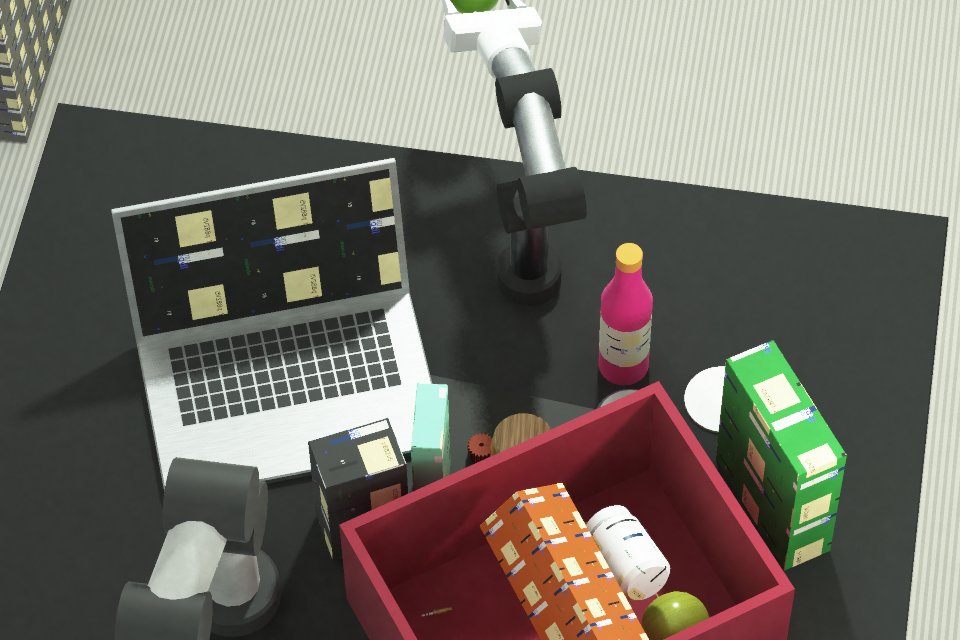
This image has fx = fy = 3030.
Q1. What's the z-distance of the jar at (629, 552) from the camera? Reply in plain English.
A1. The depth is 10.9 ft.

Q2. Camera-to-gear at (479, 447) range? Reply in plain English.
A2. Roughly 11.6 ft.

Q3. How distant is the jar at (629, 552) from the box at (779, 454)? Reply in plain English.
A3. Approximately 0.6 ft.

